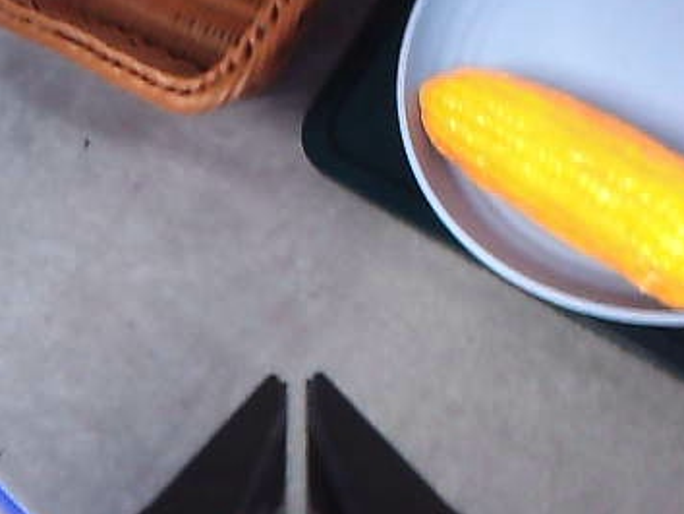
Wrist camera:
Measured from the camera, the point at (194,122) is 41.9 cm away.
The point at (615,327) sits 31.8 cm from the camera.
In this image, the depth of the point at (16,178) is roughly 44.9 cm.
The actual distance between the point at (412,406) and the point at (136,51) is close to 19.7 cm.
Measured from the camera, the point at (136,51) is 38.4 cm away.
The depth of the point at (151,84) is 35.6 cm.
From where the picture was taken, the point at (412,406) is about 34.1 cm away.
